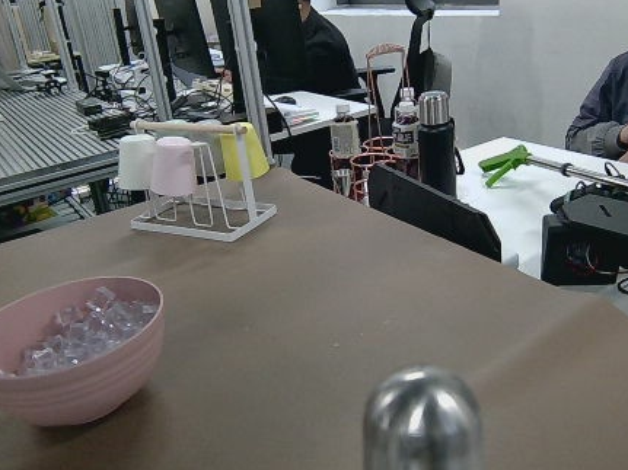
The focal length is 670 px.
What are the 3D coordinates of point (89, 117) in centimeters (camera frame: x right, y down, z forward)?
(-76.4, -40.4, 235.5)

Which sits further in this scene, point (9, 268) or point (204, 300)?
point (9, 268)

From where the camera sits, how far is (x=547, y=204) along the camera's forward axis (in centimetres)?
133.0

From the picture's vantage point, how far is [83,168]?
73.48 inches

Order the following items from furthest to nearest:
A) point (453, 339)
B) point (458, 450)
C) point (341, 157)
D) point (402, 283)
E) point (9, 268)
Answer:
point (341, 157)
point (9, 268)
point (402, 283)
point (453, 339)
point (458, 450)

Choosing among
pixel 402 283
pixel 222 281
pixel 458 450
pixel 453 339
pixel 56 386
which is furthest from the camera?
pixel 222 281

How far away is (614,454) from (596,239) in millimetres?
471

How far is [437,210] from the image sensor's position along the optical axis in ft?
3.46

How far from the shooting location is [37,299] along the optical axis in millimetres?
793

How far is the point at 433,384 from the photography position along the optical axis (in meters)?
0.14

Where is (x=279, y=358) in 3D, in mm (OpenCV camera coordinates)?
(-39, 140, 770)

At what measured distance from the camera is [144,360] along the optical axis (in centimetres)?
69.1

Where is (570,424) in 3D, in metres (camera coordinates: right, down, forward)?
(0.232, 0.172, 0.600)

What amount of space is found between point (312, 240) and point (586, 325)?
458 millimetres

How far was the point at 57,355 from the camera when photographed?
73.9 centimetres

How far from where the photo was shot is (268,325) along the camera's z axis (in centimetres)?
84.1

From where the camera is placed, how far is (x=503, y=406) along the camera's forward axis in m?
0.64

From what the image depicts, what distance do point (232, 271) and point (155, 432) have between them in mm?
352

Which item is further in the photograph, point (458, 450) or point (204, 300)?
point (204, 300)

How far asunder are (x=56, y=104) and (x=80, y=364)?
7.449 ft

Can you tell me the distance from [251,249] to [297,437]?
46.4 cm

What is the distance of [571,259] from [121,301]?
648mm

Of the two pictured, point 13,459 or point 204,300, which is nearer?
point 13,459
